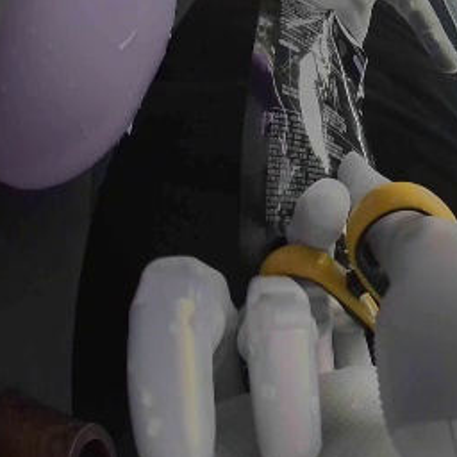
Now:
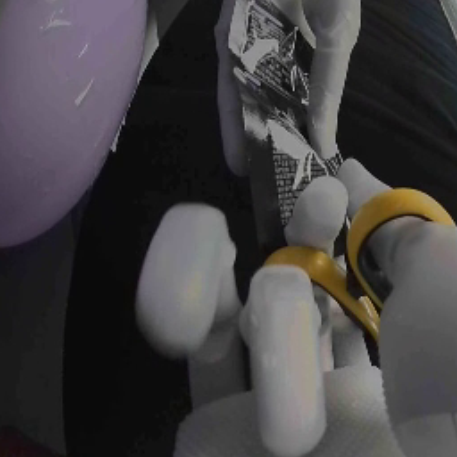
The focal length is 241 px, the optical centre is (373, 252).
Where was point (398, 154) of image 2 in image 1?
[403, 145]
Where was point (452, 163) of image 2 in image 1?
[456, 155]
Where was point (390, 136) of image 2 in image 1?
[394, 128]
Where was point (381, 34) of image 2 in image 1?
[384, 30]
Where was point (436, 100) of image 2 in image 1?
[439, 94]
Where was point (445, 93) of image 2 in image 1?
[448, 87]
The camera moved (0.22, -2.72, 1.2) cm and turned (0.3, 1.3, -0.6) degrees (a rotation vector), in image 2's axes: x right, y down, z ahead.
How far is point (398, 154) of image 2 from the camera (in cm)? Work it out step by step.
Same point in image 1: (403, 145)
Lens distortion: too large to triangulate
Estimated depth ≈ 96.0 cm
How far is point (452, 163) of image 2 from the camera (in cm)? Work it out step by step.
Same point in image 1: (456, 155)
Lens distortion: too large to triangulate
Estimated depth ≈ 116.2 cm
